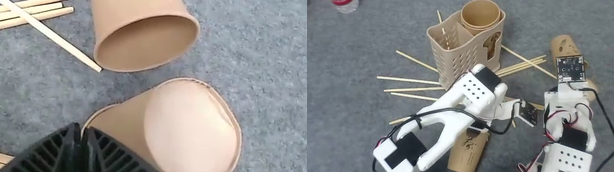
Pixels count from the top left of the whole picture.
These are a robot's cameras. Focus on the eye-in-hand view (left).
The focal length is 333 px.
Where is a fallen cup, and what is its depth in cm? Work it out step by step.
Pixel: (182, 134)
Endpoints: (134, 96), (235, 165)
Apparent size = √((235 - 134)² + (165 - 96)²) = 122 px
Real size ≈ 6.0 cm
Distance from the camera = focal length · real size / apparent size = 333 · 6.0 / 122 = 16.4 cm
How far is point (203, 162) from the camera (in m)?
0.16
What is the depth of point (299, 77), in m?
0.30
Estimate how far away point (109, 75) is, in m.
0.26
